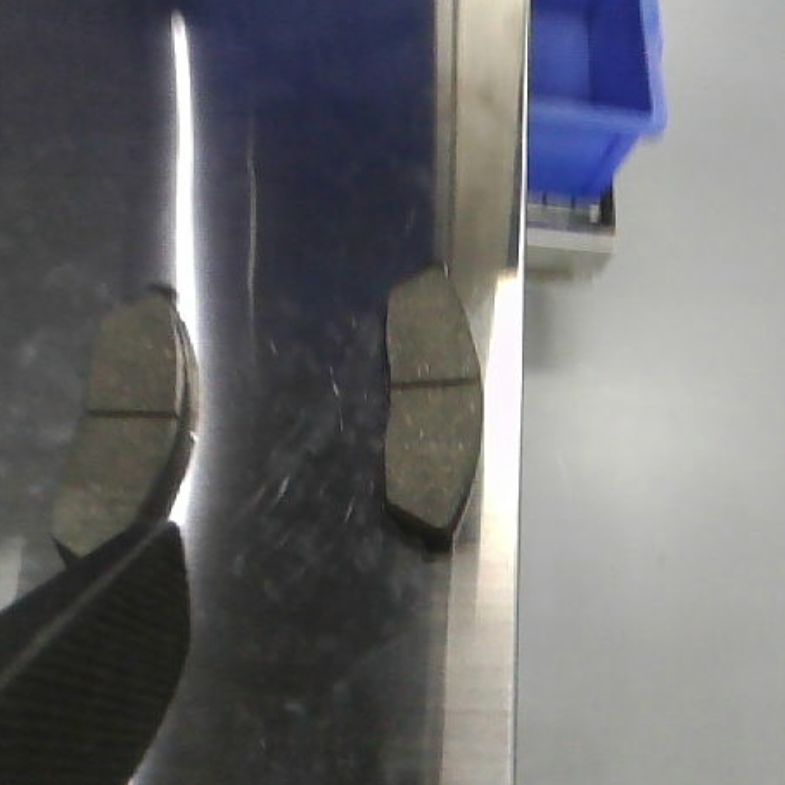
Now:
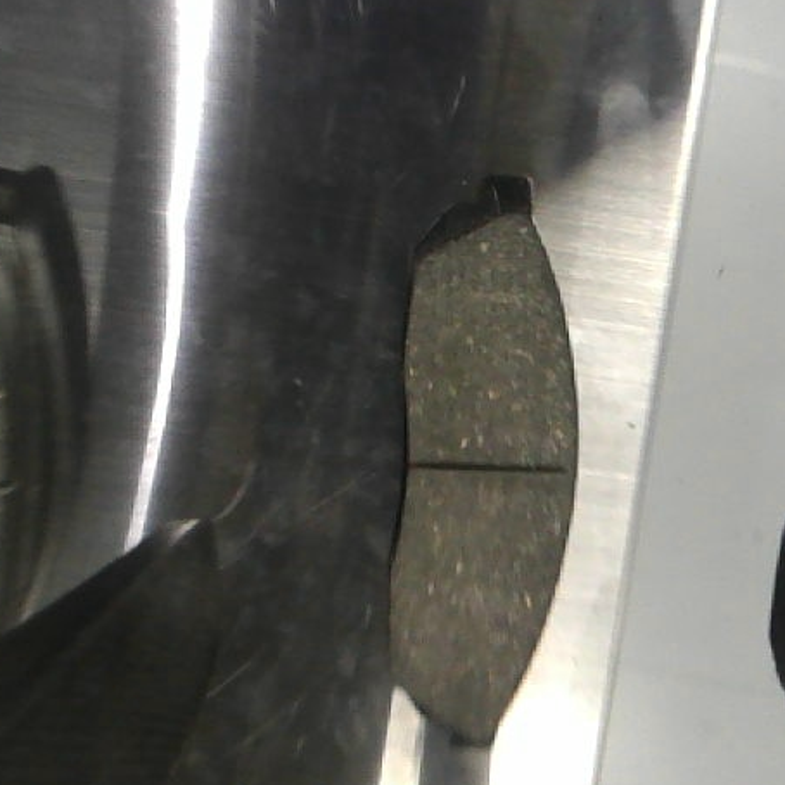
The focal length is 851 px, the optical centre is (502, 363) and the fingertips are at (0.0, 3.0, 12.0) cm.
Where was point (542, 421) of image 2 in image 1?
[459, 356]
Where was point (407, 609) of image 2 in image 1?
[394, 459]
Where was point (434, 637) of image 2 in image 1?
[411, 471]
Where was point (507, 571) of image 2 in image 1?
[448, 432]
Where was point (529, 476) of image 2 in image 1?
[456, 383]
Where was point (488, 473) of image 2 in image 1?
[433, 384]
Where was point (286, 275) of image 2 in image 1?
[321, 318]
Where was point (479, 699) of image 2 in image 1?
[439, 502]
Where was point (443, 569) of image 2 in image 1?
[413, 435]
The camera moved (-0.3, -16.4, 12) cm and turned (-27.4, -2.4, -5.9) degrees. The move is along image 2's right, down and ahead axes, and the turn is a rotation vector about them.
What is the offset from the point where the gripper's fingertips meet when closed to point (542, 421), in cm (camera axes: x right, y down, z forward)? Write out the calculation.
Match in image 1: (459, 356)
Lens distortion: small
Corrected for the turn = (459, 356) rotated by (27.4, 2.4, 5.9) degrees = (516, -89)
Parallax in y = -89 - 421 = -510 px
Pixels from centre = -89 - 363 = -452 px
Depth = (focal length × move down - pixels from centre × move ahead) / parallax = (851 × (-16.4) - (-452) × 12) / (-510) = (-13956.4 - (-5424)) / (-510) = -8532.4 / (-510) = 16.7 cm
Right of the camera = (x - centre x) × depth / focal length = (542 - 502) × 16.7 / 851 = 0.8 cm
Down from the camera = (y - centre y) × depth / focal length = (421 - 363) × 16.7 / 851 = 1.1 cm
Offset = (right, down, depth) - fingertips = (0.8, 1.1, 16.7) - (0.0, 3.0, 12.0) = (0.8, -1.9, 4.7) cm
If I closed now, would that point be between the fingertips? no
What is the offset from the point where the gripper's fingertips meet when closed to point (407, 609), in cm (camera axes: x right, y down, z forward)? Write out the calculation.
Match in image 1: (394, 459)
Lens distortion: small
Corrected for the turn = (394, 459) rotated by (27.4, 2.4, 5.9) degrees = (437, 27)
Parallax in y = 27 - 609 = -582 px
Pixels from centre = 27 - 363 = -336 px
Depth = (focal length × move down - pixels from centre × move ahead) / parallax = (851 × (-16.4) - (-336) × 12) / (-582) = (-13956.4 - (-4032)) / (-582) = -9924.4 / (-582) = 17.1 cm
Right of the camera = (x - centre x) × depth / focal length = (407 - 502) × 17.1 / 851 = -1.9 cm
Down from the camera = (y - centre y) × depth / focal length = (609 - 363) × 17.1 / 851 = 4.9 cm
Offset = (right, down, depth) - fingertips = (-1.9, 4.9, 17.1) - (0.0, 3.0, 12.0) = (-1.9, 1.9, 5.1) cm
If I closed now, would that point be between the fingertips? no
